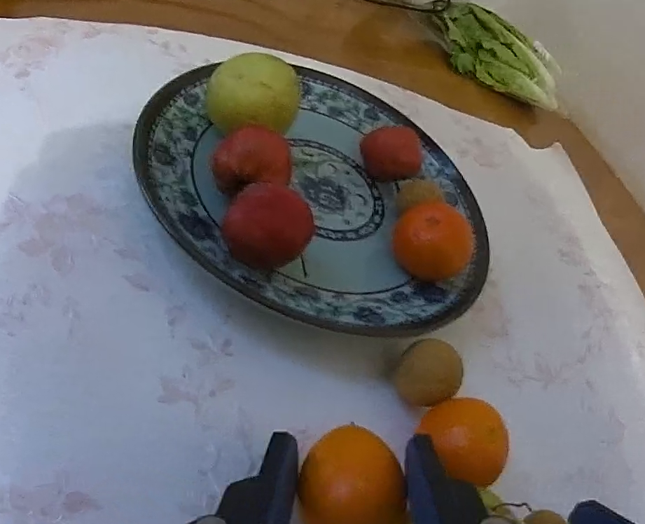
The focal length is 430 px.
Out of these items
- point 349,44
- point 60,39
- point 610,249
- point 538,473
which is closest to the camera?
point 538,473

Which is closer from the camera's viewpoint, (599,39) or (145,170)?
(145,170)

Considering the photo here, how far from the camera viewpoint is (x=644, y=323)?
291 millimetres

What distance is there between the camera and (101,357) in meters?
0.121

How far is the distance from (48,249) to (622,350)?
340 mm

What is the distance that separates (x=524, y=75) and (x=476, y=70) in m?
0.068

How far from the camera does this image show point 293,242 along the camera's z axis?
0.145 metres

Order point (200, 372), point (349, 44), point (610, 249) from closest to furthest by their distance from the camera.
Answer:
1. point (200, 372)
2. point (610, 249)
3. point (349, 44)

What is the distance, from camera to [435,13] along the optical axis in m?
0.453

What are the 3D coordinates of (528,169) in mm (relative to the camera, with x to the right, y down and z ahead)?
(178, -88, 345)

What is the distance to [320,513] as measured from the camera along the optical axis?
99 millimetres

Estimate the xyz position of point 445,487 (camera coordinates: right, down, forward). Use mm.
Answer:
(28, 51, 86)

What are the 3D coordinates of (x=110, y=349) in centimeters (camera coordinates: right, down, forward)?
(-6.8, 2.5, 12.4)

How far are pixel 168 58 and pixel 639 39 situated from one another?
69.9 centimetres

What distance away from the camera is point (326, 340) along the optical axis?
159 millimetres

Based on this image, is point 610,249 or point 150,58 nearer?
point 150,58

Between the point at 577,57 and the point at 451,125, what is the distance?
491 mm

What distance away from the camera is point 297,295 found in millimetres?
154

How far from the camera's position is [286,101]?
0.176m

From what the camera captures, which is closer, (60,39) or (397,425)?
(397,425)

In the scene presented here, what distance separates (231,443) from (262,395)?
20 millimetres

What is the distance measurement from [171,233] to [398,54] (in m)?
0.371

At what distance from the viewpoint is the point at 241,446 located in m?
0.123
